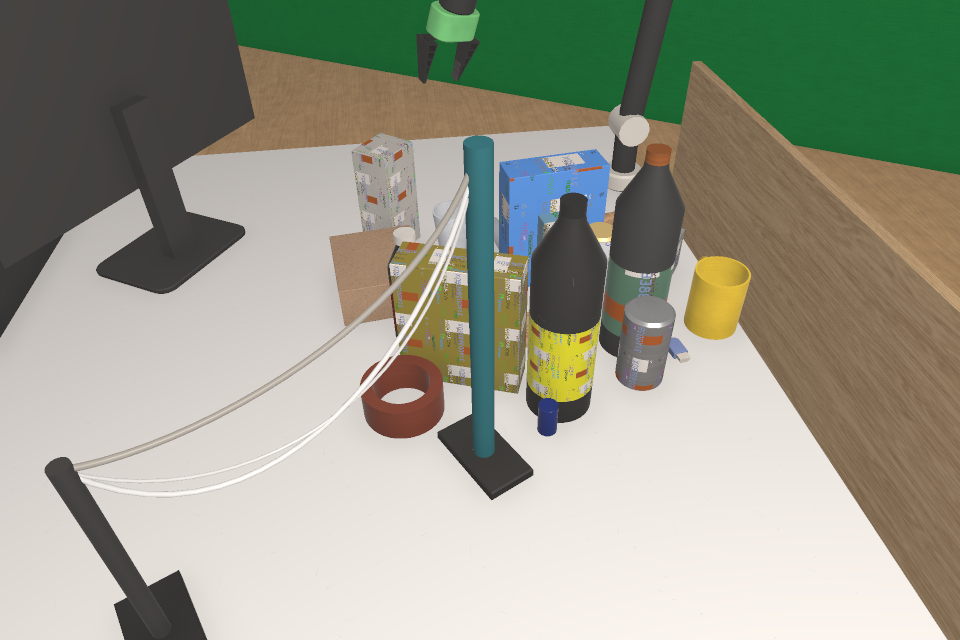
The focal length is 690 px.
Give the depth of the spot at pixel <567, 200> relative to the camera. Report lengths in m. Roughly is fine.
Answer: around 0.75m
Depth to the mug seen at <716, 302>, please. Report lengths in m. Roughly is fine.
Answer: around 1.00m
What's the straight distance from the box seen at <386, 183> over to the spot at pixel <547, 421> in m? Roughly is fine.
Answer: around 0.49m
How far is the mug seen at <716, 302> away from the spot at pixel <601, 228> in m? Roughly is fine.
Answer: around 0.20m
